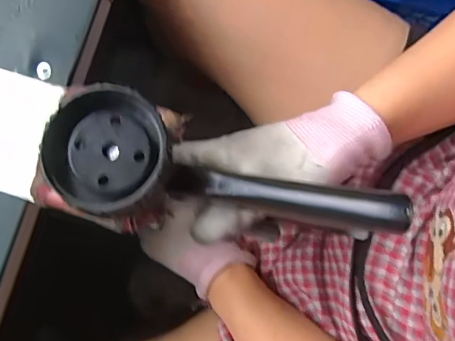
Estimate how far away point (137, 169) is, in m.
0.20
